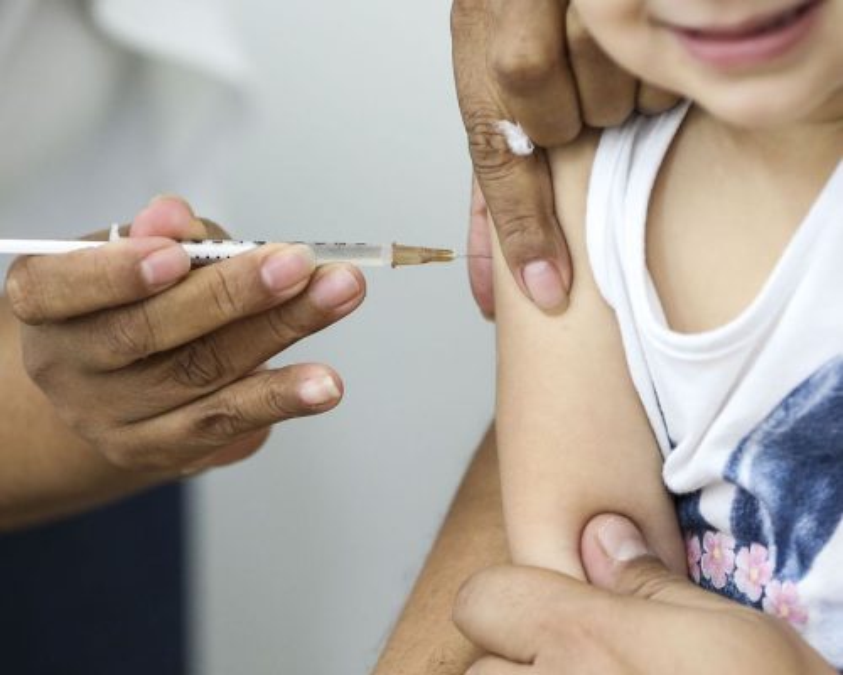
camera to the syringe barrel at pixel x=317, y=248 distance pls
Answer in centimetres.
Looks like 73.8 centimeters.
